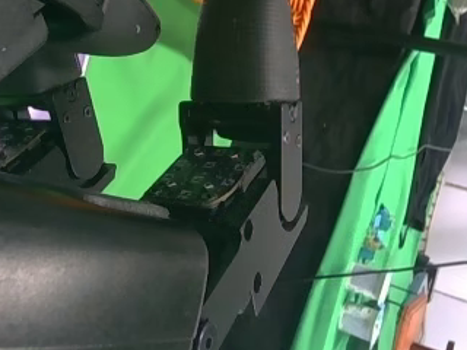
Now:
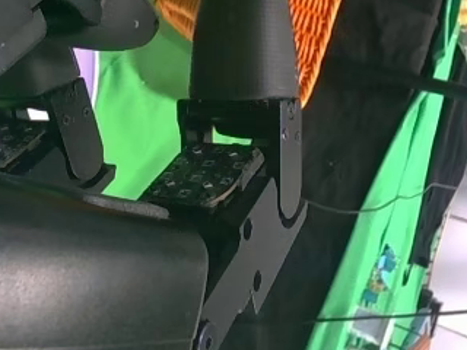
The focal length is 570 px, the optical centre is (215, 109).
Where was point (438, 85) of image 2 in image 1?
[429, 43]
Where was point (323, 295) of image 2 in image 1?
[321, 253]
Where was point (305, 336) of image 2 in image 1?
[305, 293]
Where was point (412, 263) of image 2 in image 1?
[407, 225]
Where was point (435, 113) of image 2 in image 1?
[426, 75]
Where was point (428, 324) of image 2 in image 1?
[425, 288]
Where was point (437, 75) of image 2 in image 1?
[427, 34]
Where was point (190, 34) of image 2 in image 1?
out of view
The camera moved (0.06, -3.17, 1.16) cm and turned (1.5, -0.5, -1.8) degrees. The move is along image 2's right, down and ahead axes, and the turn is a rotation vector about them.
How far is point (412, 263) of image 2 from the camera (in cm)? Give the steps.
In image 1: (407, 225)
Lens distortion: small
With the camera's turn undone = (407, 225) rotated by (-1.5, 0.5, 1.8) degrees = (410, 247)
Parallax in y = 247 - 263 = -16 px
Pixels from centre = 247 - 109 = 138 px
Depth = (focal length * move down - pixels from centre * move ahead) / parallax = (570 * (-3.17) - 138 * 1.16) / (-16) = (-1806.9 - 160.08) / (-16) = -1966.98 / (-16) = 122.9 cm
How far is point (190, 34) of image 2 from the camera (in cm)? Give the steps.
In image 1: out of view, so can't triangulate
Depth ≈ 41.1 cm
